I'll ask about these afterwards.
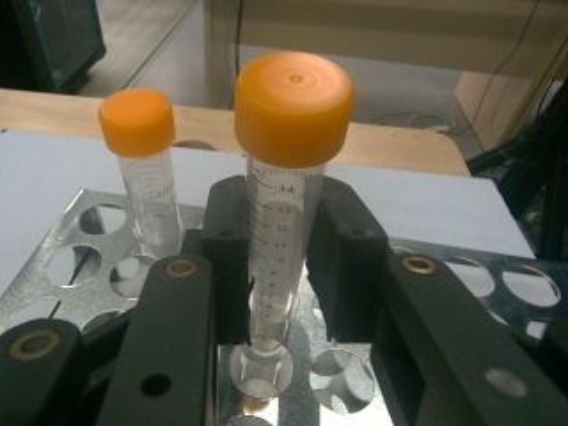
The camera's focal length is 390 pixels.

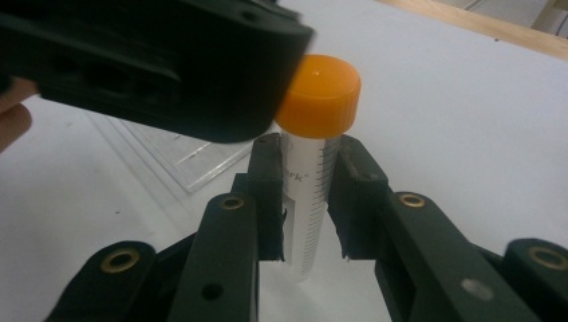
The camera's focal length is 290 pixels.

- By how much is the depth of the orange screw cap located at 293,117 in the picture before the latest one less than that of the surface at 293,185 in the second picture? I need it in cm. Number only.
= 2.6
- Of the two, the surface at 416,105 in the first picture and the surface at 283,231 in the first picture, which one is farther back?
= surface at 416,105 in the first picture
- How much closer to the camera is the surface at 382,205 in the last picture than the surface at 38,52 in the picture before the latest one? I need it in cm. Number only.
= 119.7
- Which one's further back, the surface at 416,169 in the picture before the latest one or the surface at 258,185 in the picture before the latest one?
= surface at 416,169 in the picture before the latest one
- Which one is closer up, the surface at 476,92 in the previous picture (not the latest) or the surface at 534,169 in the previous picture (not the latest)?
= surface at 534,169 in the previous picture (not the latest)
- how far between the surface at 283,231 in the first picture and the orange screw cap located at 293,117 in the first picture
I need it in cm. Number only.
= 2.7
